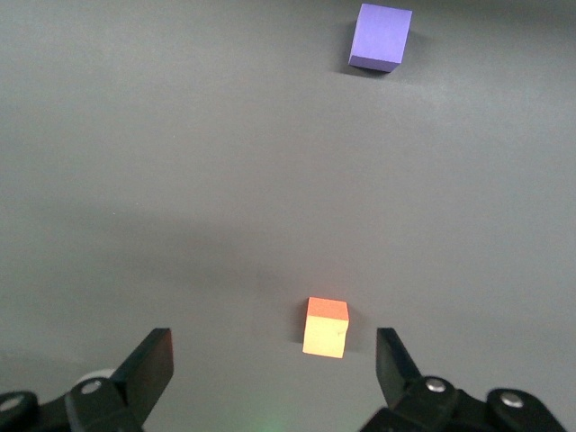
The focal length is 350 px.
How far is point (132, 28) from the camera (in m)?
0.497
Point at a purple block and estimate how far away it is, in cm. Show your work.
Pixel: (381, 35)
Edge pixels: (354, 32), (405, 43)
Size in the image = sqrt((405 - 354)^2 + (43 - 32)^2) = 52 px
True size ≈ 6.4 cm
Depth = focal length * true size / size in the image = 350 * 6.4 / 52 = 43.1 cm
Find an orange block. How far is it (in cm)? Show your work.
Pixel: (327, 315)
Edge pixels: (322, 354), (330, 300)
Size in the image = sqrt((330 - 322)^2 + (354 - 300)^2) = 55 px
True size ≈ 8.1 cm
Depth = focal length * true size / size in the image = 350 * 8.1 / 55 = 51.5 cm
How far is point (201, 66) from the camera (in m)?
0.500
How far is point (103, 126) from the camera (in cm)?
53.0
